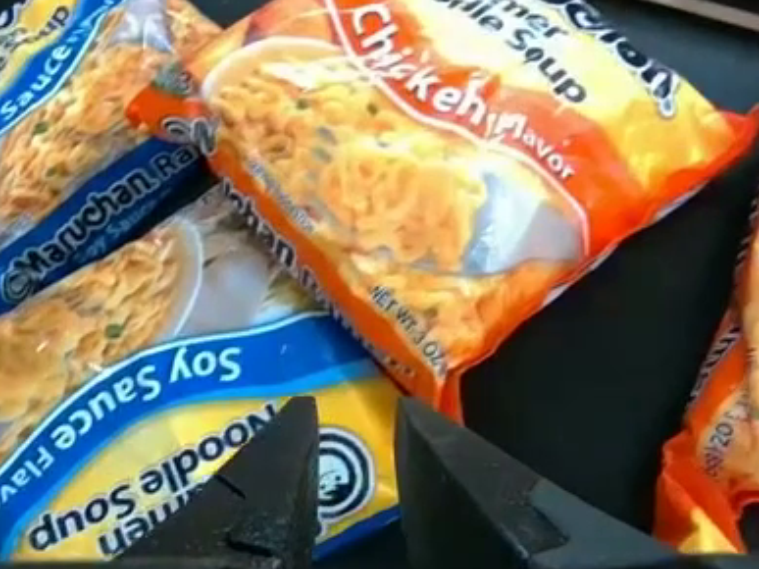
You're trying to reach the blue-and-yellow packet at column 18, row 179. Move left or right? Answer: left
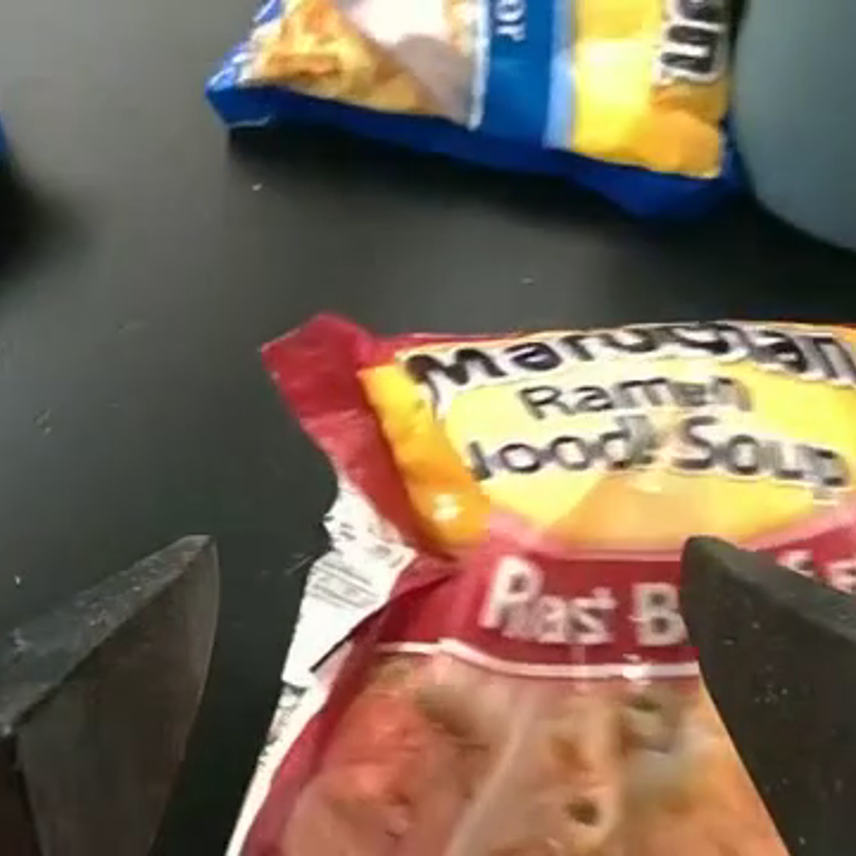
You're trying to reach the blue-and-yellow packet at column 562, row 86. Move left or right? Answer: right
